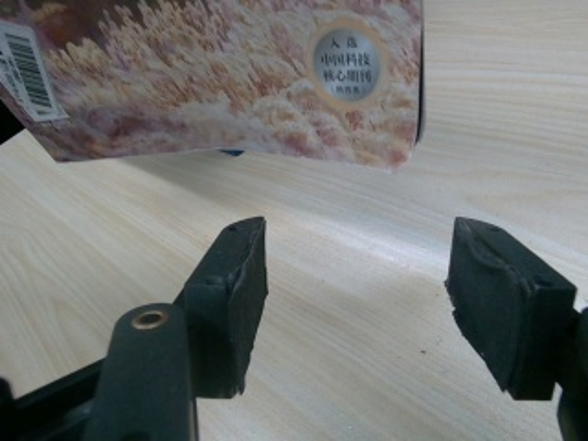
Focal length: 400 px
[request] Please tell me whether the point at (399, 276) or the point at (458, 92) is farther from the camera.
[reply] the point at (458, 92)
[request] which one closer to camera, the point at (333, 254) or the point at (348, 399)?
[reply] the point at (348, 399)
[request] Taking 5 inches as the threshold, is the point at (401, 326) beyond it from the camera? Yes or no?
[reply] yes
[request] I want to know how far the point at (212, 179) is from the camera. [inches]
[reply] 11.6 inches
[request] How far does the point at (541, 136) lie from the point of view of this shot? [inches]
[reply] 8.6 inches
